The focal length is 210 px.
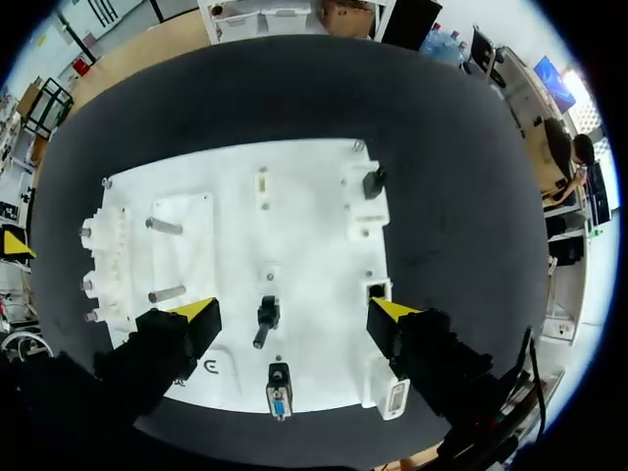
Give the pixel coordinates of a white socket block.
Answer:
(394, 397)

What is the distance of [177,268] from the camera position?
150 mm

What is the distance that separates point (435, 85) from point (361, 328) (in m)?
0.334

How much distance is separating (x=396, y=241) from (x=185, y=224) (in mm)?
180

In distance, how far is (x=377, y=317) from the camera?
0.090 meters

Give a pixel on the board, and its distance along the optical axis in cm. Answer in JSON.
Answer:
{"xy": [305, 206], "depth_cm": 16.5}

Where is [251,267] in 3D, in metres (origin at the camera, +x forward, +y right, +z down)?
(0.157, -0.039, 0.030)

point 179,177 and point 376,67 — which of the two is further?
point 376,67

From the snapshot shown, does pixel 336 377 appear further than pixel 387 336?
Yes

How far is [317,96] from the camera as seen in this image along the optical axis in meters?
0.188

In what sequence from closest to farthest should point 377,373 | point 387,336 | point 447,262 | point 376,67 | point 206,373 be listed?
point 387,336 → point 377,373 → point 206,373 → point 447,262 → point 376,67

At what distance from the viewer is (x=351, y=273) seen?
158 mm

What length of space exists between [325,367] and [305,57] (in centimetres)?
34.2

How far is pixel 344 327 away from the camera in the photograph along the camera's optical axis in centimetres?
15.1

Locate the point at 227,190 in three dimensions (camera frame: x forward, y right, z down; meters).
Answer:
(0.165, -0.063, -0.032)

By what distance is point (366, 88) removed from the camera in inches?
7.61

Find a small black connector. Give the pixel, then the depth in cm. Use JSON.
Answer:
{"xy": [266, 318], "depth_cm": 11.7}

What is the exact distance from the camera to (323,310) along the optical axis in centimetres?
15.3

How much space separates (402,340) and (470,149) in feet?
0.860

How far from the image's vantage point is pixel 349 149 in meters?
0.174

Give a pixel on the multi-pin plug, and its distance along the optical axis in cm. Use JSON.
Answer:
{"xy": [280, 390], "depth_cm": 10.6}
